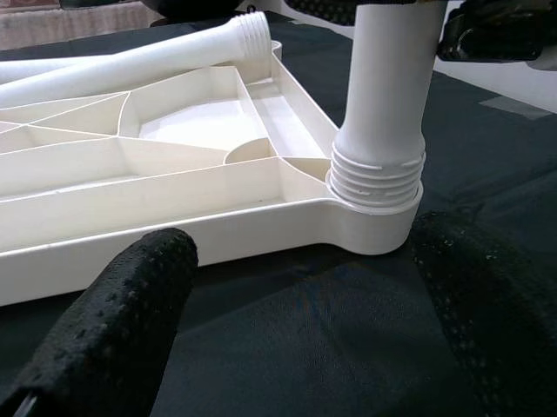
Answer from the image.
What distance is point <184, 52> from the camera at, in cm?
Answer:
approximately 38.4cm
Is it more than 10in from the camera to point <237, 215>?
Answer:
no
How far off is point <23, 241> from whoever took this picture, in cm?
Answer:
approximately 21.0cm
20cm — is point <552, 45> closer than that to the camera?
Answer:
yes
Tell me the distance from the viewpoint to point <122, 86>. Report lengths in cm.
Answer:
approximately 37.6cm
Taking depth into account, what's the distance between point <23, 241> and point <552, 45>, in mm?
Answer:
approximately 280mm
